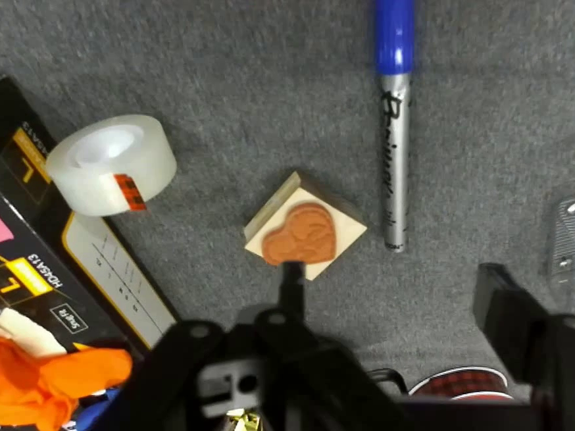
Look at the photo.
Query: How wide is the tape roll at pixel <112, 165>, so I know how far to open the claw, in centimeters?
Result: 5.2
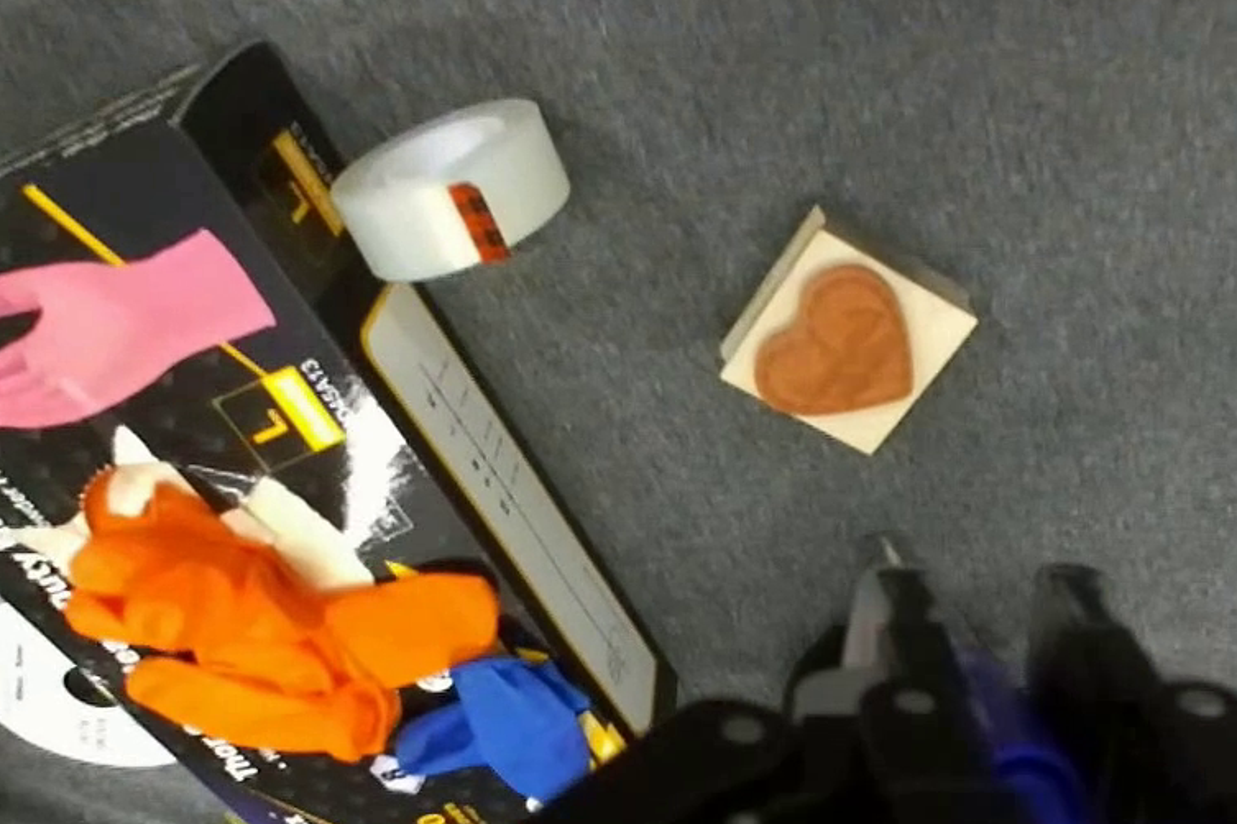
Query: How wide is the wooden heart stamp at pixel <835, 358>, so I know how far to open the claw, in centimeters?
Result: 4.1
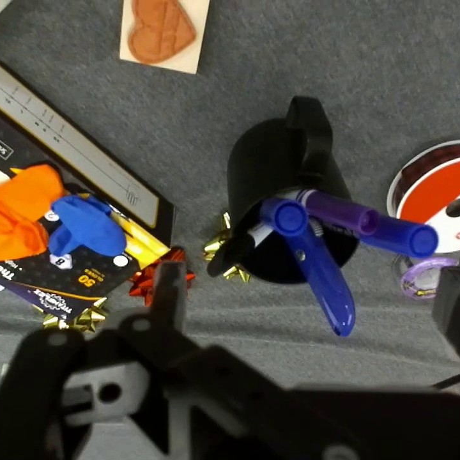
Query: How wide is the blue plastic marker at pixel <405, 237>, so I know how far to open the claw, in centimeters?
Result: 1.5
